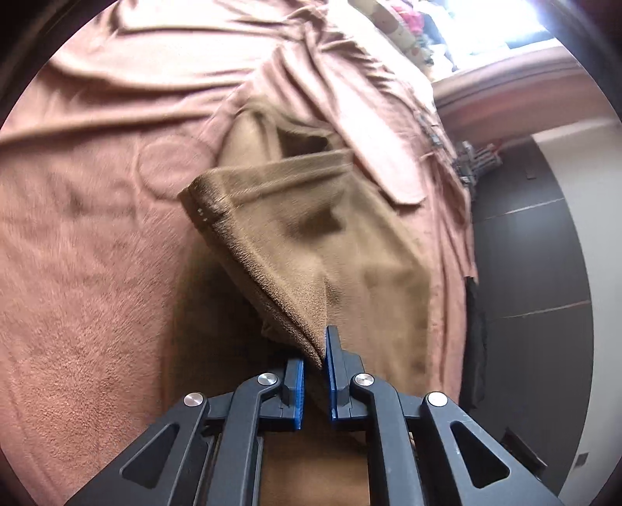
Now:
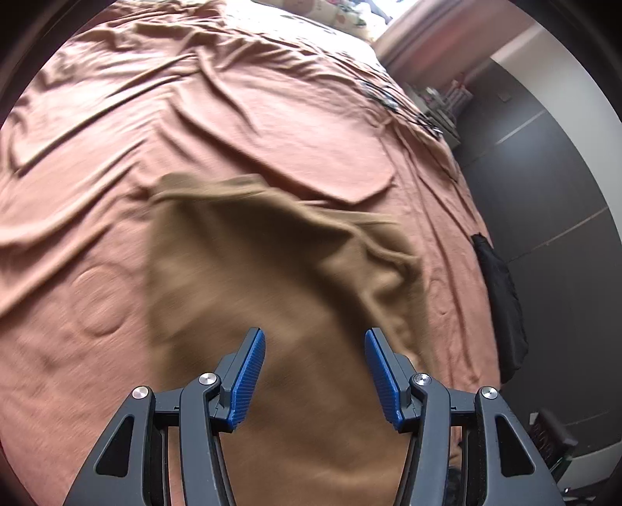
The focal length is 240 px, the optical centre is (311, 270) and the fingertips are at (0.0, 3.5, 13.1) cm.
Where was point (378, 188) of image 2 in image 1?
[413, 202]
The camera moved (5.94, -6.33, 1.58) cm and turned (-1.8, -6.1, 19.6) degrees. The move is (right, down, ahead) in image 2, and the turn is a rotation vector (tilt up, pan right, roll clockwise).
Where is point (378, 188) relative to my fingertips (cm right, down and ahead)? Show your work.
Match in image 1: (413, 202)
Lens distortion: too large to triangulate
Depth by eye ≈ 32.0 cm
Right of the camera ≈ 9.5 cm
Down from the camera ≈ -11.6 cm
From the fingertips = (right, down, depth) − fingertips = (9.5, -11.6, 32.0) − (0.0, 3.5, 13.1) = (9.5, -15.1, 18.9) cm
Would closing now pinch that exact spot? no
